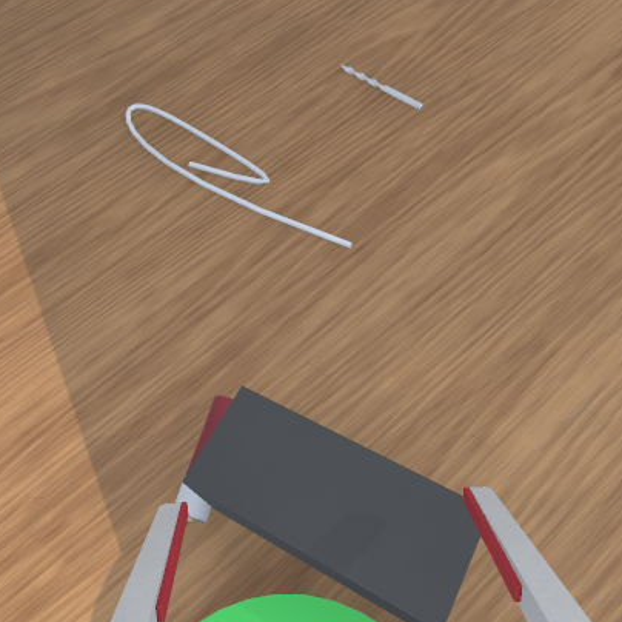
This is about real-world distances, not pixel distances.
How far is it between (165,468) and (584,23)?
13.66 inches

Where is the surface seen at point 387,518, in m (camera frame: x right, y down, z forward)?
(0.024, 0.066, 0.191)

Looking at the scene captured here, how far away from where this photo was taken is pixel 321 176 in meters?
0.327

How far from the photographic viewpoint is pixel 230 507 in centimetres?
19.7

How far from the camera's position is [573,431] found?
24.8 cm

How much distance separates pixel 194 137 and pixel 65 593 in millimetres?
243

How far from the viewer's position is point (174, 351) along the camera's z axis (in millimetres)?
283

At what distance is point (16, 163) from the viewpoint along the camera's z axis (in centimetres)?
35.3

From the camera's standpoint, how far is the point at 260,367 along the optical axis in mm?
275

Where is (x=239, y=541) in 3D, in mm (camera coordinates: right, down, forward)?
(-29, 92, 239)

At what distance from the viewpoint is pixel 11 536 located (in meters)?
0.248

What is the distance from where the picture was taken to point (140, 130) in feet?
1.172

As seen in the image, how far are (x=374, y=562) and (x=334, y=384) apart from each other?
0.095 meters
